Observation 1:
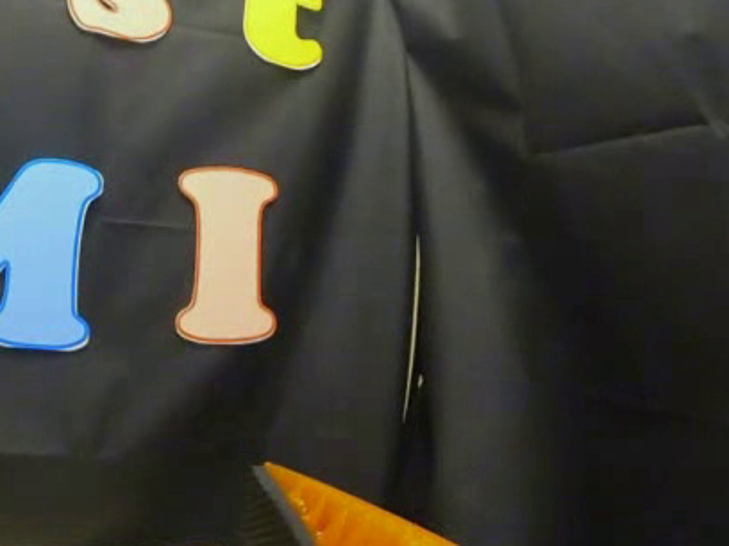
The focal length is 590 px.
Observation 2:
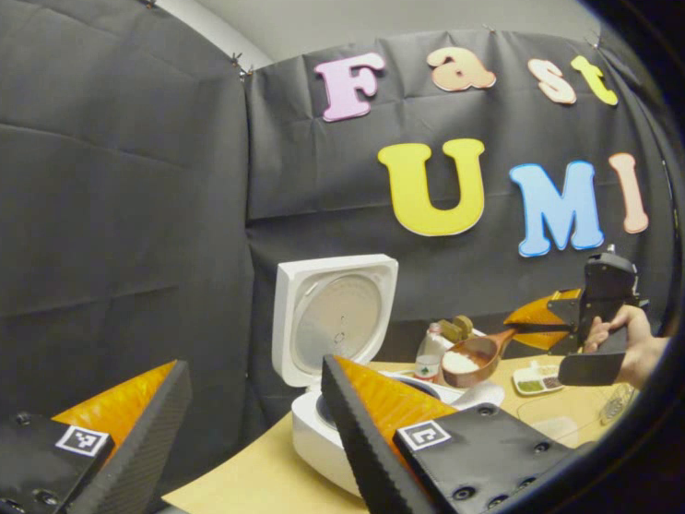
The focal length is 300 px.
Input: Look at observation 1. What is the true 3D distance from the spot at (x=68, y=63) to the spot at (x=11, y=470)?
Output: roughly 686 millimetres
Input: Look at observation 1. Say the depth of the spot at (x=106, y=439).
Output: It's 700 millimetres away.
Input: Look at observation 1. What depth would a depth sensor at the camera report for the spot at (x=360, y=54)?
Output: I'd estimate 1098 millimetres.
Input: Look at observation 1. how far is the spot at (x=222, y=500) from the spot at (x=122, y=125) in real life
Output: Approximately 668 millimetres.
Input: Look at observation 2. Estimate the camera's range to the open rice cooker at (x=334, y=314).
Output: 518 millimetres from the camera.
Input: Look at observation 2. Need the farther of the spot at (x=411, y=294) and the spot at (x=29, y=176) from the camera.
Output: The spot at (x=411, y=294).
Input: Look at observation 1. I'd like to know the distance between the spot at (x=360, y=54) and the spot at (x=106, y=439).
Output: 924 millimetres or so.
